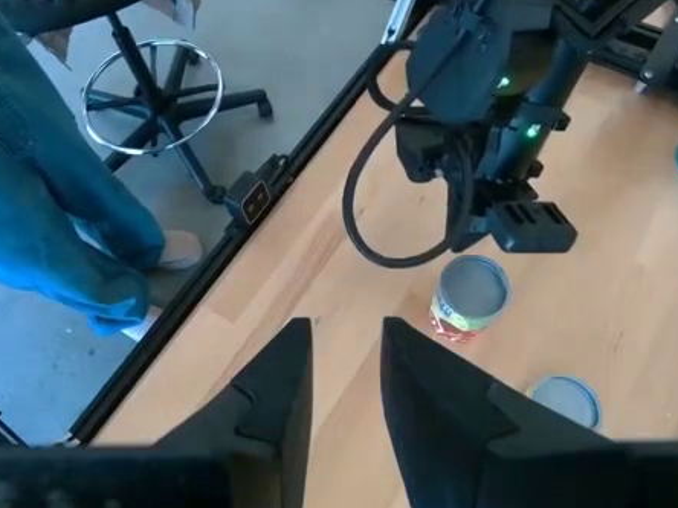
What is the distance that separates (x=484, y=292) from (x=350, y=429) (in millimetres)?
193

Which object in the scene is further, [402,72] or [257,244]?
[402,72]

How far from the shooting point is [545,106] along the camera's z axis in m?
0.346

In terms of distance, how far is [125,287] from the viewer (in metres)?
1.151

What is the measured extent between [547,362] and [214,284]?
0.373 metres

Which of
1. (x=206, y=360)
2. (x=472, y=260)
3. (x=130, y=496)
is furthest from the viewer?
(x=206, y=360)

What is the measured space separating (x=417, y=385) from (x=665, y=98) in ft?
2.401

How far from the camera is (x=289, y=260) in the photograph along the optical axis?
57.8 centimetres

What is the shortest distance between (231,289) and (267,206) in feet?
0.372

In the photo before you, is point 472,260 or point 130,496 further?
point 472,260

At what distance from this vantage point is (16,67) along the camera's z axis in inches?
29.21

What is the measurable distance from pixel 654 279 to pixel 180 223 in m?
1.279

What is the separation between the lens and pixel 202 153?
160.4 cm

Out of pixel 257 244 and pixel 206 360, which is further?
pixel 257 244

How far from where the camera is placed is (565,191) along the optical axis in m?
0.603

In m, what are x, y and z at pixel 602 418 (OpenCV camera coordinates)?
(0.257, 0.162, 0.495)

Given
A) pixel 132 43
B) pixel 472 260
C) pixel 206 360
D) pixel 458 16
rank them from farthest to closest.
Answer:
pixel 132 43 → pixel 206 360 → pixel 472 260 → pixel 458 16

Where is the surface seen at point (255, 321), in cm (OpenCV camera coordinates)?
(-9.5, 7.6, 54.7)

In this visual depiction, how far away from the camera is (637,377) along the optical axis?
51.1cm

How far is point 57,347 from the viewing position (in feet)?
4.369

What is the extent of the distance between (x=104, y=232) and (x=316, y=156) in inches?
29.50

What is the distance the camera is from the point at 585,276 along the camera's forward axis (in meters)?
0.557

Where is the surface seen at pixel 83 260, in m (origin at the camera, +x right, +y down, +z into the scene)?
(-0.549, 0.013, 1.007)
